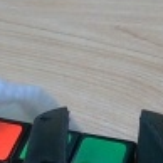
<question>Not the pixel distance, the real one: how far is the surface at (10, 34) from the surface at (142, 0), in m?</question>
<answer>0.092 metres</answer>
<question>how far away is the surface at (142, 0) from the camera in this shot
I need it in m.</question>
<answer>0.253 metres</answer>
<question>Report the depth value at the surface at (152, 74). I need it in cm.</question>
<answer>20.5 centimetres</answer>
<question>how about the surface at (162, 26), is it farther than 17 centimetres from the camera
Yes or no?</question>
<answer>yes</answer>
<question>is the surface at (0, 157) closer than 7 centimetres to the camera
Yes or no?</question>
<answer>no</answer>
